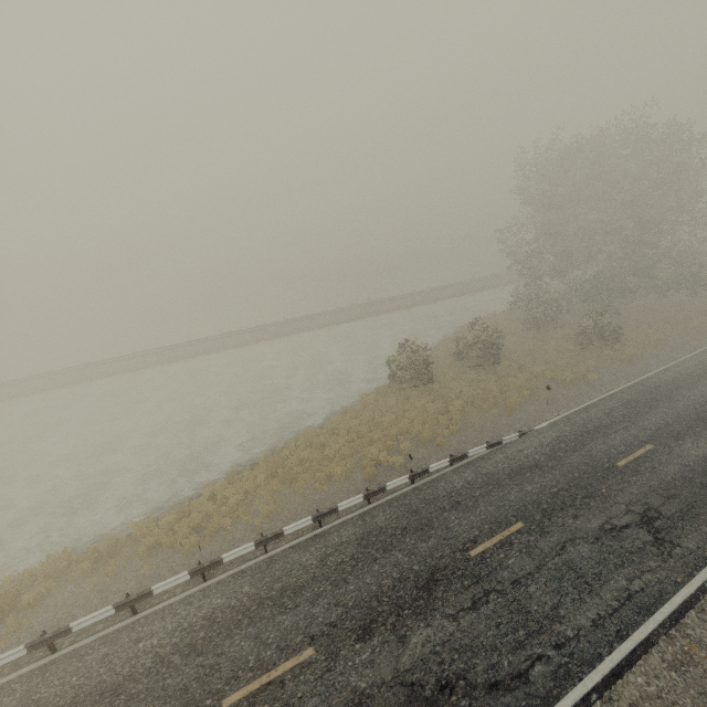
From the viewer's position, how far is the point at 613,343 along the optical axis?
24.6m

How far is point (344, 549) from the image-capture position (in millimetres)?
11711

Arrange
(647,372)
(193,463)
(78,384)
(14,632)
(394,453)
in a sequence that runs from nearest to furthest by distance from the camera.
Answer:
(14,632)
(394,453)
(193,463)
(647,372)
(78,384)

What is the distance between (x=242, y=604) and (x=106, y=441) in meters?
17.9

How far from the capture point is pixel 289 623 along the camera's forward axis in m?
9.64

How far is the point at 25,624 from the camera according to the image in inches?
429

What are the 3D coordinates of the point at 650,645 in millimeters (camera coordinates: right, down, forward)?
(6968, 6864, 8305)

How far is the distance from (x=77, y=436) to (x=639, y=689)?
29936 mm

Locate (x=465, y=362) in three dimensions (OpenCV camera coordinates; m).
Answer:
(8.12, 0.68, 25.59)

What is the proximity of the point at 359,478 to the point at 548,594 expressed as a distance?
7700mm

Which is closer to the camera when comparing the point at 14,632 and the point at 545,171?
the point at 14,632

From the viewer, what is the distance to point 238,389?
27875 mm

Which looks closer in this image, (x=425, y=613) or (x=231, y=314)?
(x=425, y=613)

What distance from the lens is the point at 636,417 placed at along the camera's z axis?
16.5m

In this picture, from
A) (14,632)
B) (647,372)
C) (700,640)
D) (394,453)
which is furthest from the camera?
(647,372)

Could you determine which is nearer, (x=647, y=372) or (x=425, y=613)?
(x=425, y=613)

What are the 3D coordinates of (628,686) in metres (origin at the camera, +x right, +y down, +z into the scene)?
(5.98, 7.25, 7.70)

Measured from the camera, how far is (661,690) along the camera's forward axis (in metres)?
7.59

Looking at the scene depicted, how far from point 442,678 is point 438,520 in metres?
4.60
